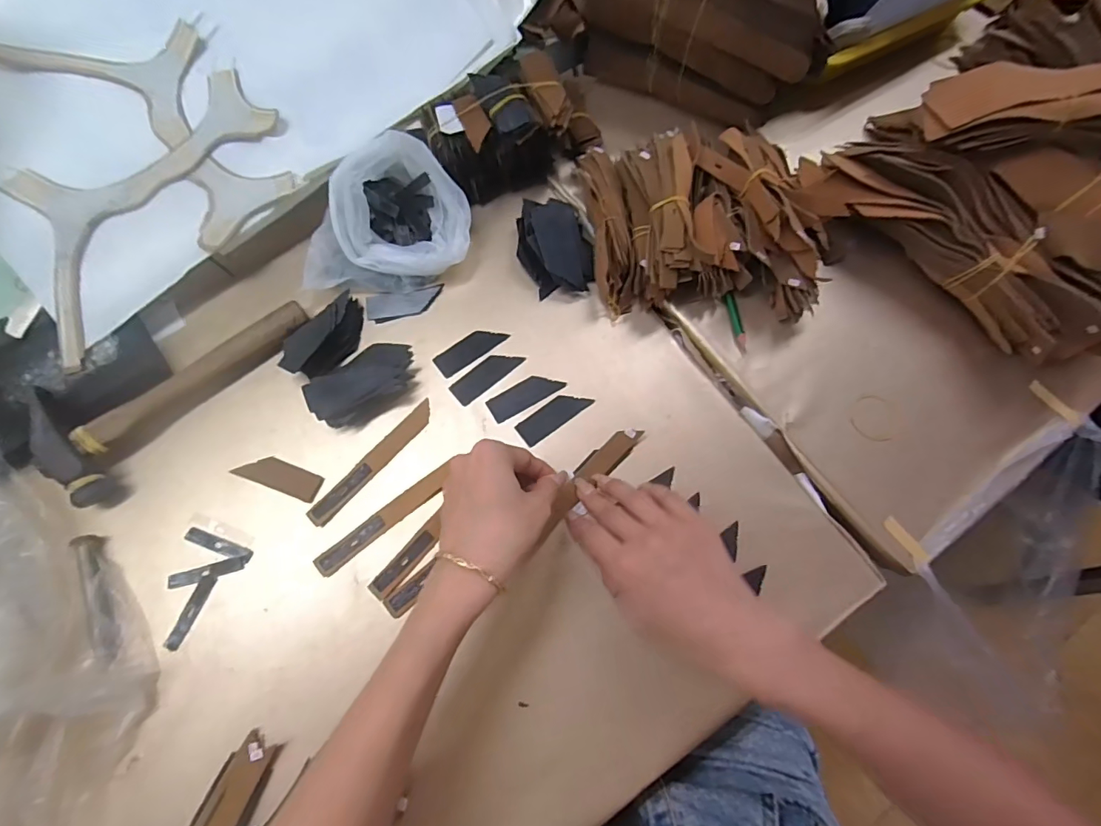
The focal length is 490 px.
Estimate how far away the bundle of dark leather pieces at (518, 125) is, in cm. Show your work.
Edges: (447, 172), (577, 91)
True span ≈ 14.2 cm
Span in the image = √((577 − 447)² + (172 − 91)²) = 153 px
Distance from the camera = focal length × true span / span in the image = 490 × 14.2 / 153 = 45.5 cm
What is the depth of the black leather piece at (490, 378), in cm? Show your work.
Edges: (461, 404), (522, 357)
True span ≈ 6.6 cm
Span in the image = √((522 − 461)² + (404 − 357)²) = 77 px
Distance from the camera = focal length × true span / span in the image = 490 × 6.6 / 77 = 42.0 cm
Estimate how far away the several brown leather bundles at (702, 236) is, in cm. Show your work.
Edges: (588, 221), (823, 221)
True span ≈ 20.4 cm
Span in the image = 823 − 588 = 235 px
Distance from the camera = focal length × true span / span in the image = 490 × 20.4 / 235 = 42.5 cm
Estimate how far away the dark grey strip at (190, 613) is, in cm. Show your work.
Edges: (211, 575), (169, 651)
True span ≈ 6.3 cm
Span in the image = √((211 − 169)² + (651 − 575)²) = 87 px
Distance from the camera = focal length × true span / span in the image = 490 × 6.3 / 87 = 35.5 cm
